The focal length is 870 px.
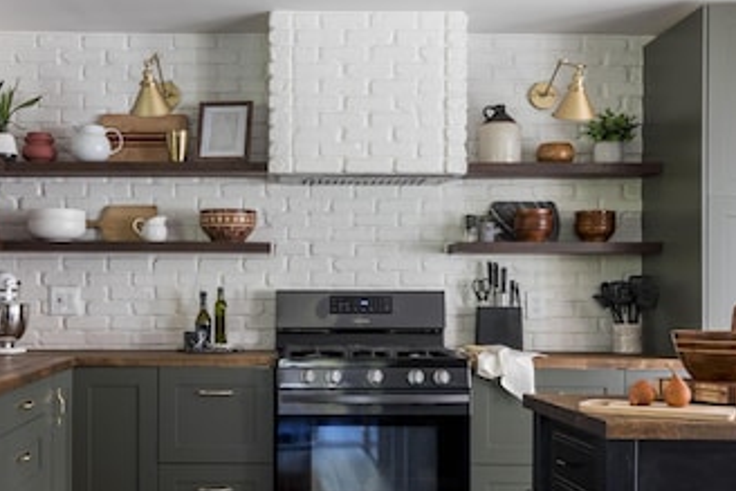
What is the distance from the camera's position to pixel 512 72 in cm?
438

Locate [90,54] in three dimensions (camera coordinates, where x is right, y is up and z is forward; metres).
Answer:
(-1.33, 0.92, 4.13)

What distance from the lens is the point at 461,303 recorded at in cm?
425

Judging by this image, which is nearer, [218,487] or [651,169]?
[218,487]

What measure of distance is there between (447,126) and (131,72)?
1520 millimetres

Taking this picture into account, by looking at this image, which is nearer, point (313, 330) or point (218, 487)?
point (218, 487)

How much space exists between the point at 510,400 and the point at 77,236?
81.7 inches

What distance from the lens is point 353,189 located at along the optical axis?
4.20m

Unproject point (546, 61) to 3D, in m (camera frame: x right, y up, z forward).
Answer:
(0.84, 0.88, 4.40)

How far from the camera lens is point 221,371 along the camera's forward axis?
353 cm

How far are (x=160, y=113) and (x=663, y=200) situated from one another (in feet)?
7.65

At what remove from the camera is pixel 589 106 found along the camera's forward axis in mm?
4089

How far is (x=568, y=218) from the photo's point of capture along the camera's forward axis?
14.3ft

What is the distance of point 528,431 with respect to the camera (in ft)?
12.0

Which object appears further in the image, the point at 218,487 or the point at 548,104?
the point at 548,104

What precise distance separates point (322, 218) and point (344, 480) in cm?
130

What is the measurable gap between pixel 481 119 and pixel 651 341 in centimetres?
131

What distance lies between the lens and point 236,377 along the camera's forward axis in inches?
139

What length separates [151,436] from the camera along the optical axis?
347cm

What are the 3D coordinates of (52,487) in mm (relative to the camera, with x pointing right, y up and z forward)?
(-1176, -904, 3084)

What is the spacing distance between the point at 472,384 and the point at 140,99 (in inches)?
77.3
